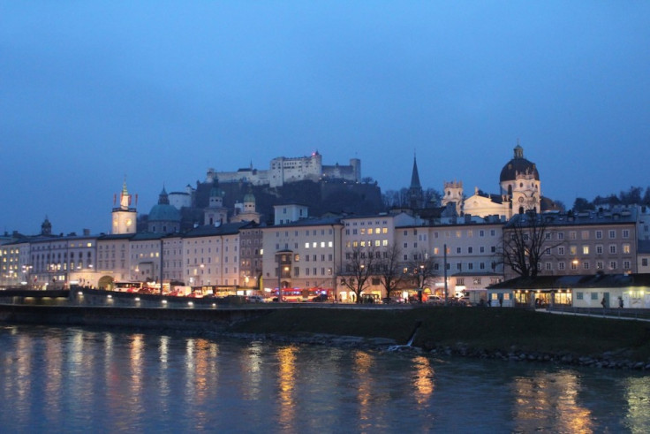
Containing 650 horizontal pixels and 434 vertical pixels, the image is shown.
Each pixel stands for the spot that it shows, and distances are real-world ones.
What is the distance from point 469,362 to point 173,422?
22.2 m

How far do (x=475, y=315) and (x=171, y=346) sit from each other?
23.5 metres

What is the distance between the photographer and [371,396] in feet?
118

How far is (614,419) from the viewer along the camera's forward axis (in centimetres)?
3077

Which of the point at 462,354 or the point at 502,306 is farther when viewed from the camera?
the point at 502,306

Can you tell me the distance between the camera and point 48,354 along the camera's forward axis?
54.1 m

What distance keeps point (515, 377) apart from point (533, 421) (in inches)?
411

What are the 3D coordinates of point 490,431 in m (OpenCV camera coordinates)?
(6.15, 7.98, 29.02)

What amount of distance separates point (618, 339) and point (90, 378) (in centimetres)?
3076

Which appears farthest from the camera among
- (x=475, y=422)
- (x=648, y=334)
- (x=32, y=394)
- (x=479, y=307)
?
(x=479, y=307)

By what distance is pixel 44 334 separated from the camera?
73.5 m

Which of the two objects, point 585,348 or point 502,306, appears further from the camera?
point 502,306

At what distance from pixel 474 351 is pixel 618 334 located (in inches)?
348

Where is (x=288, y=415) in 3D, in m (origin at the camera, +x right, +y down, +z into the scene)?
(-1.50, 8.12, 31.89)

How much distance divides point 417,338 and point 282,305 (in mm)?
23469

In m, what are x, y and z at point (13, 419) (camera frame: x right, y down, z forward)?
(-12.59, 8.18, 31.56)

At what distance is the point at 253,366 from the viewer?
154ft

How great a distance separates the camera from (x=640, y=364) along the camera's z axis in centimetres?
4284

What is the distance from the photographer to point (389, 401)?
34.7 m

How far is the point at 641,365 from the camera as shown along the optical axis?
1684 inches

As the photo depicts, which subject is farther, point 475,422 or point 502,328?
point 502,328

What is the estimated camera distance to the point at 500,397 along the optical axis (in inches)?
1396

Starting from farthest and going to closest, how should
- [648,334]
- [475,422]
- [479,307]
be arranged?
[479,307]
[648,334]
[475,422]
